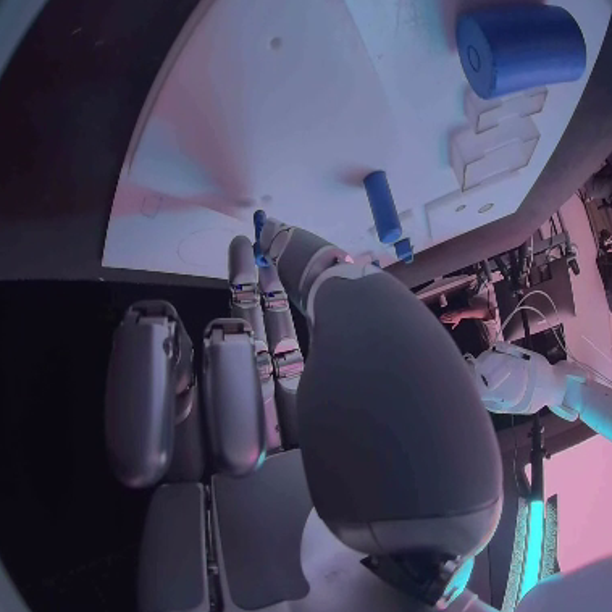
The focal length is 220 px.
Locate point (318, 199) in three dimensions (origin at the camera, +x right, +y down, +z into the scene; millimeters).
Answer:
(9, -66, 160)

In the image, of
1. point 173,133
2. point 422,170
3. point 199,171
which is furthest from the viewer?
point 422,170

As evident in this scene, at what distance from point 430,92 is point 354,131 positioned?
47mm

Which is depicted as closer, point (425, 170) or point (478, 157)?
point (478, 157)

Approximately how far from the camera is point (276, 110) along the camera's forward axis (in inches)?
3.43

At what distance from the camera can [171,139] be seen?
81mm

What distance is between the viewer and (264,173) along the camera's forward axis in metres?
0.121

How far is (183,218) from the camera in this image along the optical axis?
5.58 inches

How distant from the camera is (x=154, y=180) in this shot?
0.095m

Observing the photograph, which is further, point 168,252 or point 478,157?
point 168,252

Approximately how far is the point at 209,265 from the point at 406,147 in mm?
201

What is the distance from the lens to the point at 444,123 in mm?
104

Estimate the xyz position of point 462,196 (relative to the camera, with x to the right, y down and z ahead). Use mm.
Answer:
(159, -93, 177)

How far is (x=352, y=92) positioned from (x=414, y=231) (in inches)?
7.65

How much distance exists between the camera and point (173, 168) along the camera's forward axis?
9.5cm

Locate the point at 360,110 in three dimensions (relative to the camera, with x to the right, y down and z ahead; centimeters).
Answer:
(2.7, -8.3, 9.5)

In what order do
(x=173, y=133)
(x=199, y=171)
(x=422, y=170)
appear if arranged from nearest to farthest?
1. (x=173, y=133)
2. (x=199, y=171)
3. (x=422, y=170)

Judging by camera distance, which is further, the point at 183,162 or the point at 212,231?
the point at 212,231

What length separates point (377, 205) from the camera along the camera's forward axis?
12.7 centimetres

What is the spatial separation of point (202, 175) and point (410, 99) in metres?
0.119

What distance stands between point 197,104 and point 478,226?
0.400 metres

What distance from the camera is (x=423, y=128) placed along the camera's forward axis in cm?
10.9

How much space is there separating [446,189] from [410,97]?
122mm
